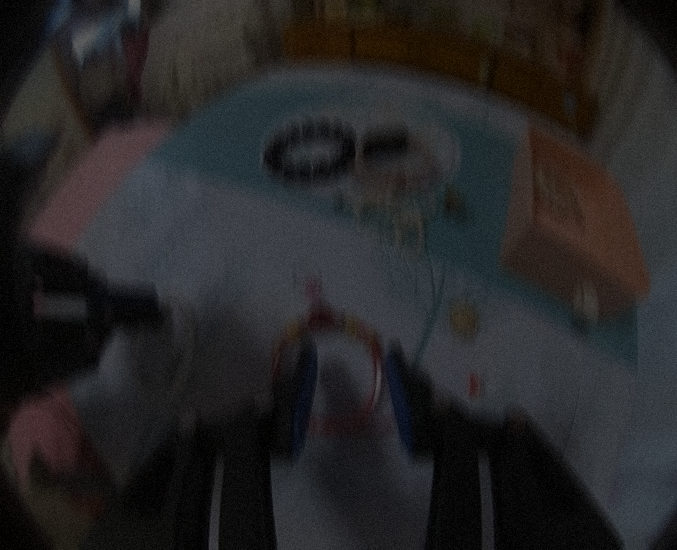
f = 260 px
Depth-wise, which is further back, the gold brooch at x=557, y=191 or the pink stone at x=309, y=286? The gold brooch
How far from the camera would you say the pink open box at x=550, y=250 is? Approx. 117 mm
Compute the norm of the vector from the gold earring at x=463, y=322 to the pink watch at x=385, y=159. Approx. 157 mm
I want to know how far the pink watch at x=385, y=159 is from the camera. Approx. 209 mm
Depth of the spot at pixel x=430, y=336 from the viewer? Approx. 140 mm
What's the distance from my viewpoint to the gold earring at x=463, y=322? Approx. 137 mm
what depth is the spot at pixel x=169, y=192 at Approx. 218 mm
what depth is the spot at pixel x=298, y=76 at Approx. 347 mm
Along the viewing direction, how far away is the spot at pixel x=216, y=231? Approx. 183 mm
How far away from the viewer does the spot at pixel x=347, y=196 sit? Approx. 190 mm
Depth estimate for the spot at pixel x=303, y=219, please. Approx. 181 mm
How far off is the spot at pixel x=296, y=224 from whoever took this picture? Approx. 179 mm
